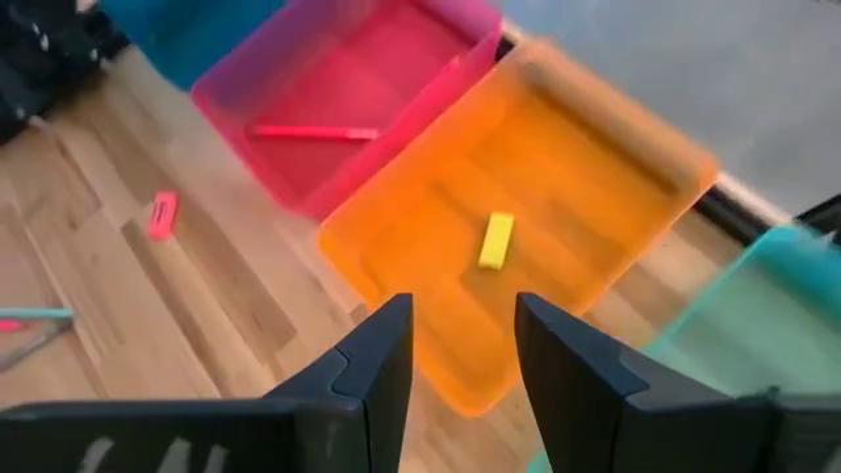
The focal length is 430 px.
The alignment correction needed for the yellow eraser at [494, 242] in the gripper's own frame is 4.5 centimetres to the right and 7.7 centimetres down.
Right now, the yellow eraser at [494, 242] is 26.3 centimetres from the gripper tips.
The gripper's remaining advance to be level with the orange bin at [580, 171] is 28.3 centimetres.
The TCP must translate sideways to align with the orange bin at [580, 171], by 12.5 centimetres to the right.
